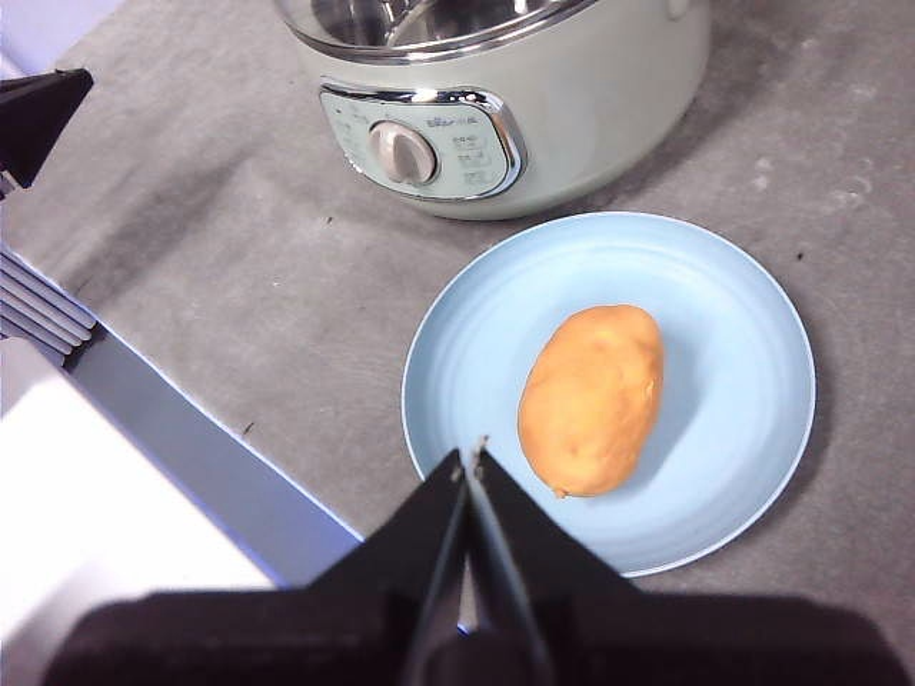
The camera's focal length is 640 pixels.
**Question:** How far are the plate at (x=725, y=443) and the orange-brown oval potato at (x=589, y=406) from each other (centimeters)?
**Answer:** Straight line: 7.8 cm.

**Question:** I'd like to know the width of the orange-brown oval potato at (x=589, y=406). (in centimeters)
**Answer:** Best guess: 5.9 cm.

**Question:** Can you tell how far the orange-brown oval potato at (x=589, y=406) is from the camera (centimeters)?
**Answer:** Approximately 27.7 cm.

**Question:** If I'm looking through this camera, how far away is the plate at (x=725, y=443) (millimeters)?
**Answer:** About 306 mm.

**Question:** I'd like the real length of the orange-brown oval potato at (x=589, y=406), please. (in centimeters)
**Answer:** Maybe 9.2 cm.

